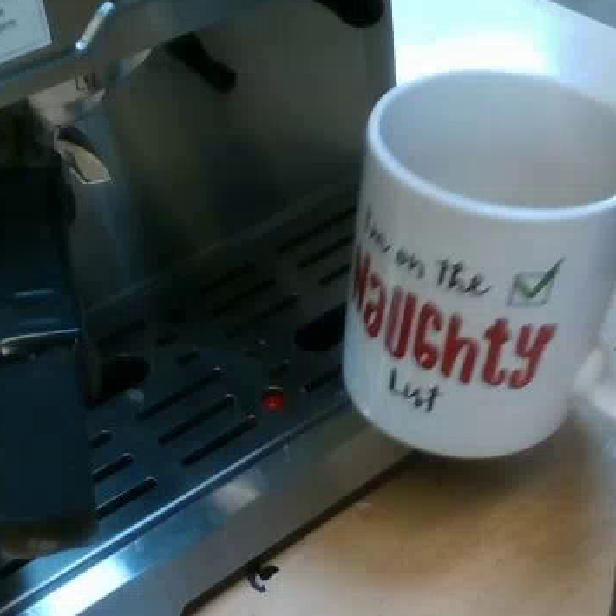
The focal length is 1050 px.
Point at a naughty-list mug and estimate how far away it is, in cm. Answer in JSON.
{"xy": [465, 294], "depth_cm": 29.2}
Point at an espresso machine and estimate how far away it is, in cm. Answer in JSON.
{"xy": [222, 172], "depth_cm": 46.0}
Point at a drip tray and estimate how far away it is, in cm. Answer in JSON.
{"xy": [169, 417], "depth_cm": 41.0}
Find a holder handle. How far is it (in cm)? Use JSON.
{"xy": [33, 379], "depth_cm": 23.1}
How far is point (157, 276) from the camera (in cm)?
46.7
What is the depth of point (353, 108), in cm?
49.2
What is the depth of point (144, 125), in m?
0.42
